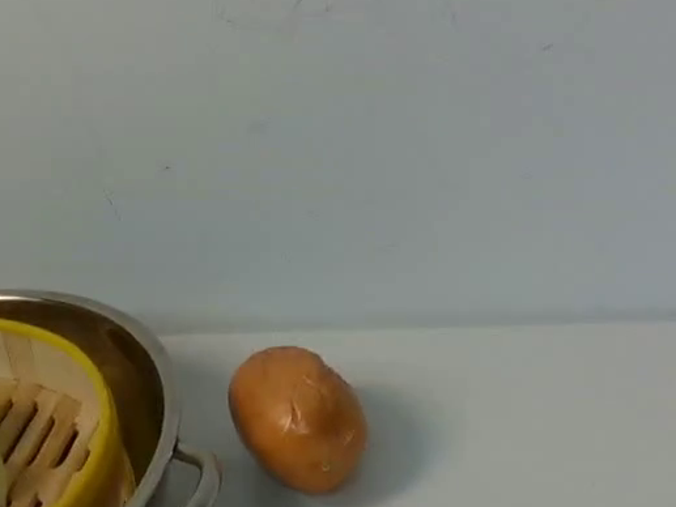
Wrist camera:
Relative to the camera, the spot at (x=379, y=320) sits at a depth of 0.70 metres.
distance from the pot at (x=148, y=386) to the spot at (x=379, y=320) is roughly 0.18 metres
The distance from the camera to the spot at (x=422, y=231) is 0.66 metres.
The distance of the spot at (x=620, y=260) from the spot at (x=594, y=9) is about 0.14 metres.
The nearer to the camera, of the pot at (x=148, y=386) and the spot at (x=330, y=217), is the pot at (x=148, y=386).
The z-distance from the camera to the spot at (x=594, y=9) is 0.58 metres.
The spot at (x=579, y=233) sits 0.65 metres from the camera.
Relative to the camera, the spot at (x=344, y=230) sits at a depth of 0.67 metres.
